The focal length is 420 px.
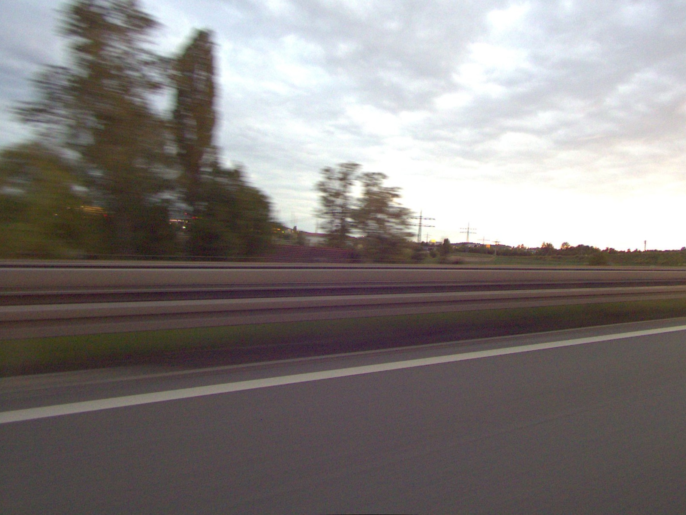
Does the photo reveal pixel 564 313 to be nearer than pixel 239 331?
No

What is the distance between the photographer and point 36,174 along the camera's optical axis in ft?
136

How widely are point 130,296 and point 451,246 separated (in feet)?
181

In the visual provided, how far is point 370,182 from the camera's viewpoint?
67.3 meters

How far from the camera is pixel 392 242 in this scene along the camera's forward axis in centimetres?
5108

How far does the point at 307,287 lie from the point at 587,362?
18.6 feet

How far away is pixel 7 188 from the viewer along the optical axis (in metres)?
38.1

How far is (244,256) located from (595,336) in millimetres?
44451

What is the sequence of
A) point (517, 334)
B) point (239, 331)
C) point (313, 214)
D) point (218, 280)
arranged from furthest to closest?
point (313, 214)
point (517, 334)
point (239, 331)
point (218, 280)

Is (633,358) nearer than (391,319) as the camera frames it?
Yes

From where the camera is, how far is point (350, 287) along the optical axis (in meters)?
10.1

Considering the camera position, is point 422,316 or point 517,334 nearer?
point 517,334

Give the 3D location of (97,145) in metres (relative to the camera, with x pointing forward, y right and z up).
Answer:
(44.52, -24.66, 10.82)

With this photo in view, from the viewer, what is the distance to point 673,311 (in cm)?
1099

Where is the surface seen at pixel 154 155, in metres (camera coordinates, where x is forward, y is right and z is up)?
(57.30, -24.51, 12.83)

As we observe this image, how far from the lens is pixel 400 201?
54411 mm

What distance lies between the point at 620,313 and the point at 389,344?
726cm

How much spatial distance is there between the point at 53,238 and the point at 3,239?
10.8 meters

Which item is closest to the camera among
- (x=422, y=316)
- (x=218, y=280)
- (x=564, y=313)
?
(x=218, y=280)

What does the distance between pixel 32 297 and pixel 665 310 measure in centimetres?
1447

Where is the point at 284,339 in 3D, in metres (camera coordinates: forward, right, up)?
(6.76, -0.92, -1.25)

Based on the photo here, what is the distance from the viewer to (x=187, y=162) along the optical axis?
58344 mm

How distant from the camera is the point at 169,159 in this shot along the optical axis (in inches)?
2474
